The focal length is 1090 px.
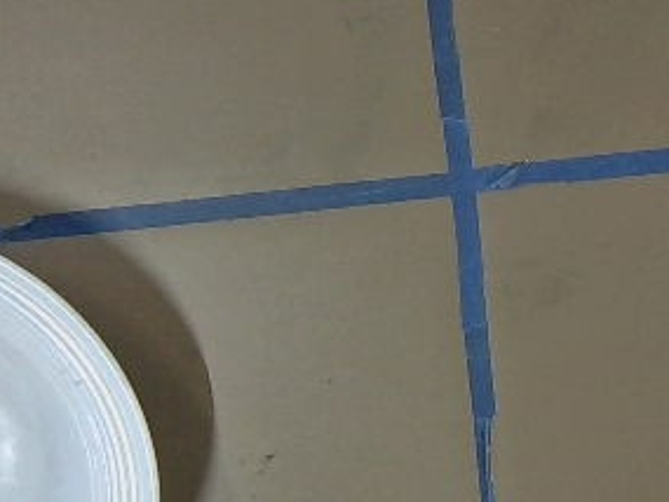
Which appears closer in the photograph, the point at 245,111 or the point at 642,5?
the point at 642,5

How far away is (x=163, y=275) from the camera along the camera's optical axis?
18.29 inches

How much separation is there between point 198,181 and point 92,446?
11.3 cm

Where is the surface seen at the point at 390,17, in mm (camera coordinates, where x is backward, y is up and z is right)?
(-427, 92, 22)

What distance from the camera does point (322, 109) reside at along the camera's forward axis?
0.44m

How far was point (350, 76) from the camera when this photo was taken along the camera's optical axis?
43.5 centimetres

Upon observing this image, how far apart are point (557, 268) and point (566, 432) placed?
7.3 cm

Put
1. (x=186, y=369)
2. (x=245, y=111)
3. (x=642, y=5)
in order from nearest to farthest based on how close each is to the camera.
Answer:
(x=642, y=5) < (x=245, y=111) < (x=186, y=369)

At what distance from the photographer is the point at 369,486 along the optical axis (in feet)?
1.57

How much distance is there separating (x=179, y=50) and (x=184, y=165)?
46 mm

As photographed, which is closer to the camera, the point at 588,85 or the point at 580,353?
the point at 588,85

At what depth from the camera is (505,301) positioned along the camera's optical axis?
0.45 meters

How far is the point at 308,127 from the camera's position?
442 millimetres

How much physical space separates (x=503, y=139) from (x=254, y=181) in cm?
10.2

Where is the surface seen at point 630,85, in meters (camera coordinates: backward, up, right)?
(-0.423, 0.066, 0.117)

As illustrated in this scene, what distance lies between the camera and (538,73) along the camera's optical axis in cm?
42.6

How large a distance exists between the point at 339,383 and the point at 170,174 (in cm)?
11.1

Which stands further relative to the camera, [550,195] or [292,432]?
[292,432]

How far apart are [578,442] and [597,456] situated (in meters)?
0.01

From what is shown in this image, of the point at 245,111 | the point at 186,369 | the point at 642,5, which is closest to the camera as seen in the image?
the point at 642,5

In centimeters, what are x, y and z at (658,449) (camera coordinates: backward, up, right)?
(-45.9, -8.6, 13.9)

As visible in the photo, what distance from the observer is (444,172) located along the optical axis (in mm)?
440

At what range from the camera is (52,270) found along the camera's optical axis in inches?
18.48
